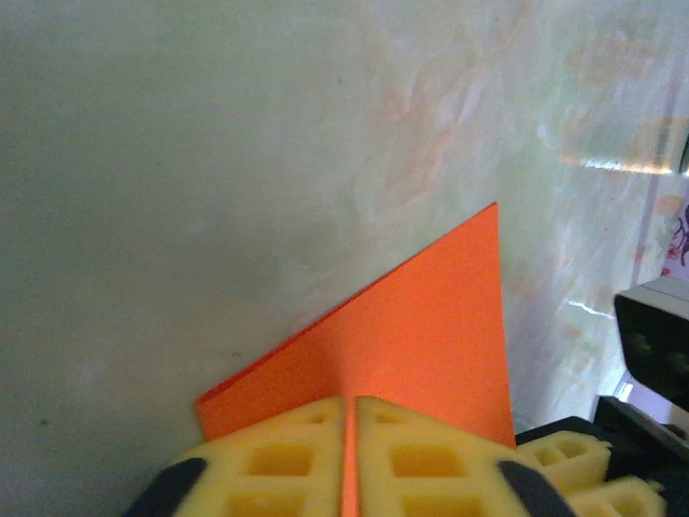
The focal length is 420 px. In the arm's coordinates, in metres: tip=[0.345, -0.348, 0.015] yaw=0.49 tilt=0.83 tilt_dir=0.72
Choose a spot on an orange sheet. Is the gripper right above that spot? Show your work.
Orange sheet: at (417, 341)
Where the gripper would land: (348, 389)
Error right in the picture ≈ 0.026 m
Error up in the picture ≈ 0.001 m
Picture right, in the arm's axes = (cos(yaw), sin(yaw)) = (cos(0.49), sin(0.49)) = (0.882, 0.471)
Picture up, in the arm's axes = (-sin(yaw), cos(yaw)) = (-0.471, 0.882)
Move = error right · picture right + error up · picture up = 0.026 · (0.882, 0.471) + 0.001 · (-0.471, 0.882) = (0.022, 0.013) m
Goal = tip + move = (0.345, -0.348) + (0.022, 0.013) = (0.367, -0.335) m
Length of the move = √(0.022² + 0.013²) = 0.026 m
Lined up (within 0.02 m)? 0.026 ≥ 0.02, so no
